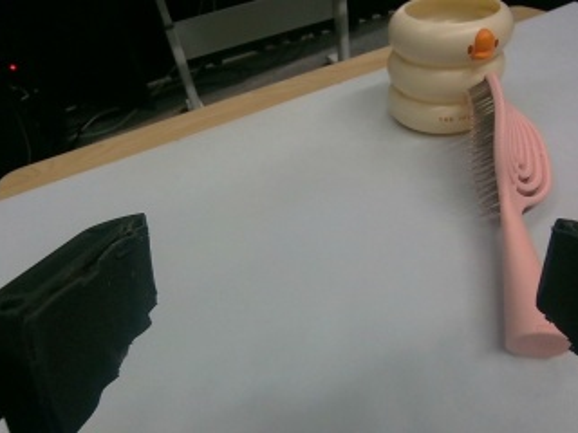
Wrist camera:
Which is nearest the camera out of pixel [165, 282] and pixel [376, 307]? pixel [376, 307]
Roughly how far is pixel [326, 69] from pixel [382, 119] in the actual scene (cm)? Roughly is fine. 19cm
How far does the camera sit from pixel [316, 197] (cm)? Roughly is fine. 32cm
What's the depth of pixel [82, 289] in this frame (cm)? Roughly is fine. 7cm
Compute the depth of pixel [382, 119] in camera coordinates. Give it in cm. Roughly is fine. 39cm
